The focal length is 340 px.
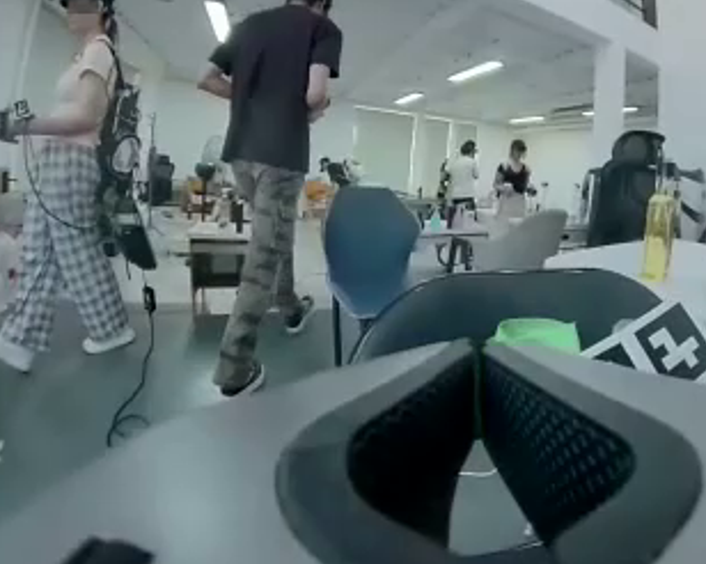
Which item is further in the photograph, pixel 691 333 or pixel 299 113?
pixel 299 113

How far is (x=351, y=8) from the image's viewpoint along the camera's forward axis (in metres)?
2.860

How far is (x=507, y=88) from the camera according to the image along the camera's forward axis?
4.343 meters

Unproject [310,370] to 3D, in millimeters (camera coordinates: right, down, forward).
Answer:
(-210, 428, 1800)

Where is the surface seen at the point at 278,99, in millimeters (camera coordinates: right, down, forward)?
(-306, -643, 1191)

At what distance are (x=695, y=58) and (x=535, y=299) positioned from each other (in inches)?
155.58

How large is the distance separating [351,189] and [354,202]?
0.072 meters

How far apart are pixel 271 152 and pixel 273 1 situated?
2.793 metres

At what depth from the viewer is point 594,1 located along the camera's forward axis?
1849 millimetres

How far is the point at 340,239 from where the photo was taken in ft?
4.851

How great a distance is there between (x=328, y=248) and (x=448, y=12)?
2668 mm

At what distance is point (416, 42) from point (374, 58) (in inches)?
43.84

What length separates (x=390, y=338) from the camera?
387 millimetres

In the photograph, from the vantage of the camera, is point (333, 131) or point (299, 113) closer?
point (299, 113)

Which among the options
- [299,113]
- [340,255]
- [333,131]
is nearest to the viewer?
[299,113]

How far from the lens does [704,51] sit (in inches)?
65.14

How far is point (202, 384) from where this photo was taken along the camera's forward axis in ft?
5.480

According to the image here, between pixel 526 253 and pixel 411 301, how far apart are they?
104.8 centimetres

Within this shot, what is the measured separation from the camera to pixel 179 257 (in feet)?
13.611

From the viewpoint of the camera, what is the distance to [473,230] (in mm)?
2430

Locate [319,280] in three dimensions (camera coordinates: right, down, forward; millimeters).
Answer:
(-284, -8, 3128)

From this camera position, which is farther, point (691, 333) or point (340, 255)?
point (340, 255)

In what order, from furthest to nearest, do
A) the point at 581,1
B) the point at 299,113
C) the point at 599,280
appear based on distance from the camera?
the point at 581,1
the point at 299,113
the point at 599,280
